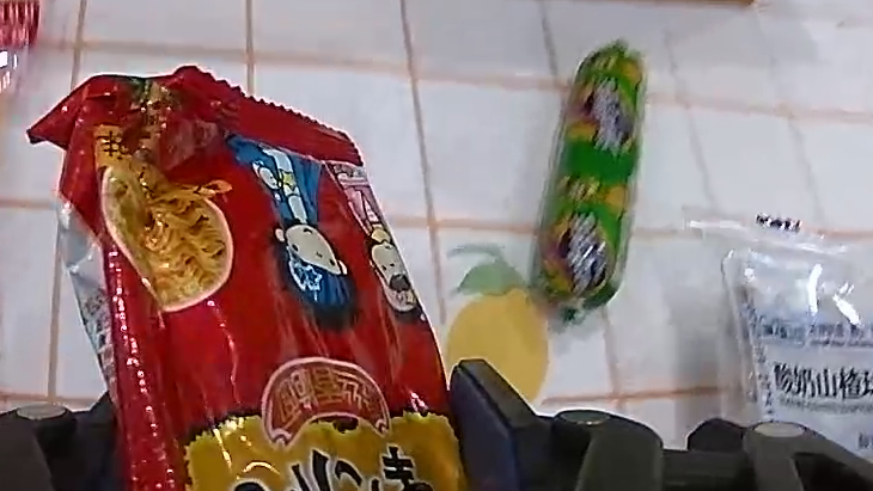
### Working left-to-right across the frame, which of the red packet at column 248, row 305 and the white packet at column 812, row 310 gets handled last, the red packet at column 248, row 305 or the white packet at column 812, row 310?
the white packet

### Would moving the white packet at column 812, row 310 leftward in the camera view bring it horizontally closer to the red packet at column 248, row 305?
yes

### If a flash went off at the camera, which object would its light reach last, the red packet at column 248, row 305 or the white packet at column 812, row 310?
the white packet

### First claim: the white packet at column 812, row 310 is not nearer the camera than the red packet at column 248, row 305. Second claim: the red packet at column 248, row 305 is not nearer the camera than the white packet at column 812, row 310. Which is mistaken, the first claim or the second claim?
the second claim

